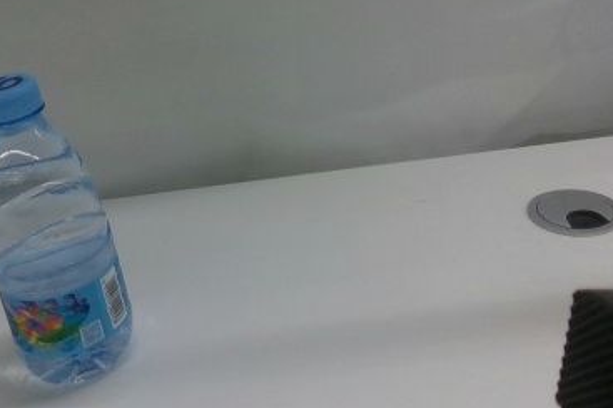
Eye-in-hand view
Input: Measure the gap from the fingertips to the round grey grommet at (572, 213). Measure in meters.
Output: 0.432
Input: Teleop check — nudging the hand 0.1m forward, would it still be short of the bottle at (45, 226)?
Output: yes
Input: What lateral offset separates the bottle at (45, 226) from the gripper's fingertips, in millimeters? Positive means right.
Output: -94
